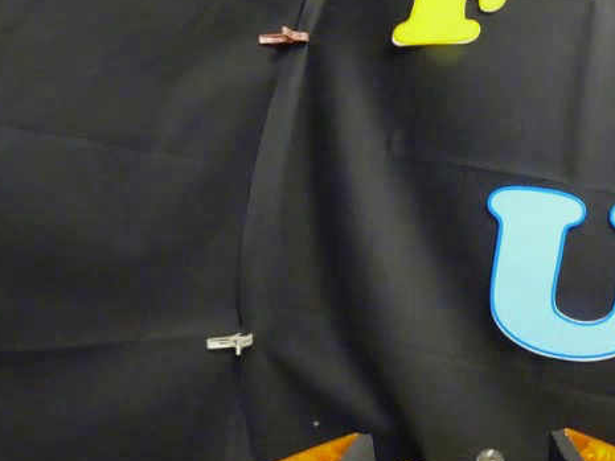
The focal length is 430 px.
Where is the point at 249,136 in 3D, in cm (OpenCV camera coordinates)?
(-13.6, -22.5, 89.8)

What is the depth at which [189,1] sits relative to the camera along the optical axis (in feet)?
2.40

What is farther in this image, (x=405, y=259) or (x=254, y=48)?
(x=254, y=48)

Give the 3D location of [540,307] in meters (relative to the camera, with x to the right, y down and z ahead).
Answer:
(0.362, 0.141, 0.585)

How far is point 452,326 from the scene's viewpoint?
0.68m

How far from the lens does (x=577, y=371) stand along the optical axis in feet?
1.75

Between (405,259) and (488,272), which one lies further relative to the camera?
(405,259)

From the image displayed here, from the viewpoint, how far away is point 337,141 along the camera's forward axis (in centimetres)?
82.6

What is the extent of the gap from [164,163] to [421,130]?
48.9 centimetres

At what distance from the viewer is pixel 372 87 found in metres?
0.81

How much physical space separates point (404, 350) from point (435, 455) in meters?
0.25

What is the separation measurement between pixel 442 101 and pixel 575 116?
245 mm

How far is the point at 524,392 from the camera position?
59.0 cm

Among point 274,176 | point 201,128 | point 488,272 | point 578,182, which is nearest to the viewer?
point 578,182

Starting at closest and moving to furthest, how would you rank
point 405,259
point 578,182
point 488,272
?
point 578,182 → point 488,272 → point 405,259

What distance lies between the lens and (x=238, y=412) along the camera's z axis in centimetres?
90.9

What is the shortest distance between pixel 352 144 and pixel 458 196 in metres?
0.24

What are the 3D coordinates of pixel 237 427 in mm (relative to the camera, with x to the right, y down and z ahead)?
(-203, 509, 903)

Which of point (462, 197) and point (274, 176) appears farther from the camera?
point (274, 176)

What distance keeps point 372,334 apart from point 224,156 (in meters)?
0.50

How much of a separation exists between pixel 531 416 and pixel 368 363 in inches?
12.93

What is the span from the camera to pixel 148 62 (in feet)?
2.33

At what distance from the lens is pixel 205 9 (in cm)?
76.4
